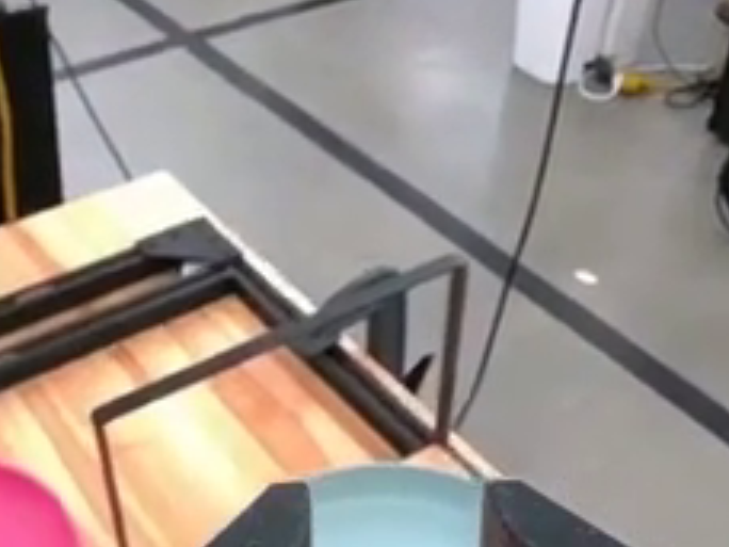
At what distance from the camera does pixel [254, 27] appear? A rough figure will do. 345 cm
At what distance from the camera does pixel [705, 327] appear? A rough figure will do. 220 cm
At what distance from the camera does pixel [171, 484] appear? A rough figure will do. 64 cm
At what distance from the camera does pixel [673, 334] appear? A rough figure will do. 218 cm
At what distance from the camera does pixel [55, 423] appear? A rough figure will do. 68 cm
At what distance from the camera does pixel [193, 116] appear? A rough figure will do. 296 cm
